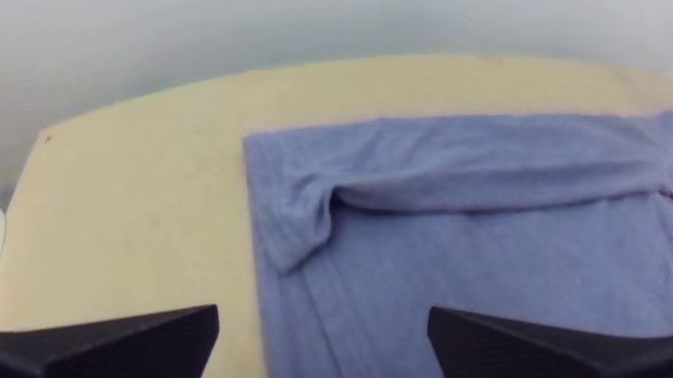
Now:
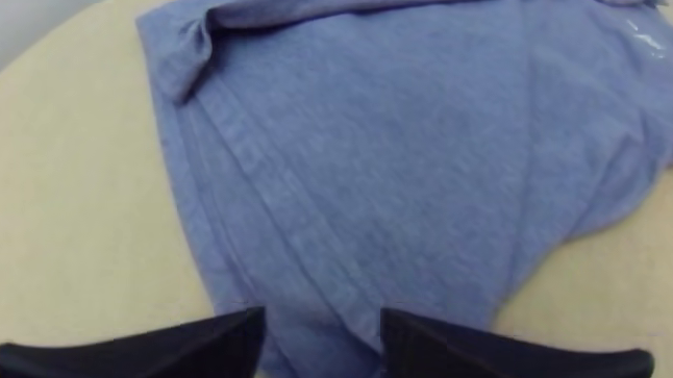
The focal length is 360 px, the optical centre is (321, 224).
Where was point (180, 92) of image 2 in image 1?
[288, 265]
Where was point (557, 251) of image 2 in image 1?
out of view
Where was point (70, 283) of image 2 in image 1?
out of view
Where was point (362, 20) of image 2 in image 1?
[471, 222]
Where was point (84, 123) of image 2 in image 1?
[173, 244]
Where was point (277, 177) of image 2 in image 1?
out of view
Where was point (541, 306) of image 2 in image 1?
out of view
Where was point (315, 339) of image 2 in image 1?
out of view
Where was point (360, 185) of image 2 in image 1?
out of view
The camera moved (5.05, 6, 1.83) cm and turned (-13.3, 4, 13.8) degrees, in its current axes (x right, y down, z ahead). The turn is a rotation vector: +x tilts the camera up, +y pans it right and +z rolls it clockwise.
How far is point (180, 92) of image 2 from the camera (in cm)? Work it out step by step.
In image 1: (288, 265)
Lens distortion: too large to triangulate
Estimated depth ~ 19.3 cm
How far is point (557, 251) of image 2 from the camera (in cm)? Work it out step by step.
In image 1: out of view, so can't triangulate
Estimated depth ~ 15.3 cm
